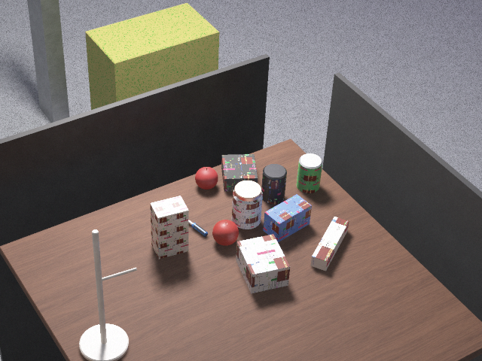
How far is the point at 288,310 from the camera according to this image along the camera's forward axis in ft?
8.84

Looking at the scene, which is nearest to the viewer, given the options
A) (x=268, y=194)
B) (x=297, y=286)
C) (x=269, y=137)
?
(x=297, y=286)

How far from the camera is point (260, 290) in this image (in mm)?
2740

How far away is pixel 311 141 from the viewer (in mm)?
4763

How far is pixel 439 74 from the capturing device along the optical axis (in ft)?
17.22

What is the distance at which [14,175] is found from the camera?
2.94m

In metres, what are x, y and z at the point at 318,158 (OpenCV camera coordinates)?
(0.243, -0.069, 3.031)

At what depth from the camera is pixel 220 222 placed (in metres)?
2.85

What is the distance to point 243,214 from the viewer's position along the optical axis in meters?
2.89

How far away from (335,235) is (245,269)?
30.7 cm

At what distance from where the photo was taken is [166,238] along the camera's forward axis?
2.78 meters

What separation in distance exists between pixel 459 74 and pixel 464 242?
2520 millimetres

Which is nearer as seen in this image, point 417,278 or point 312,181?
point 417,278

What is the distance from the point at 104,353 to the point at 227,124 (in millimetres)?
1063

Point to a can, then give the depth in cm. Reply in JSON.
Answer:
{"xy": [309, 173], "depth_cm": 301.0}

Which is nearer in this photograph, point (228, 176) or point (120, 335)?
point (120, 335)

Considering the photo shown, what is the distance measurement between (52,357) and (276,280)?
1.19 m

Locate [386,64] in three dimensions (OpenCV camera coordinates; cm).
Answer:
(79.7, -63.6, 530.6)
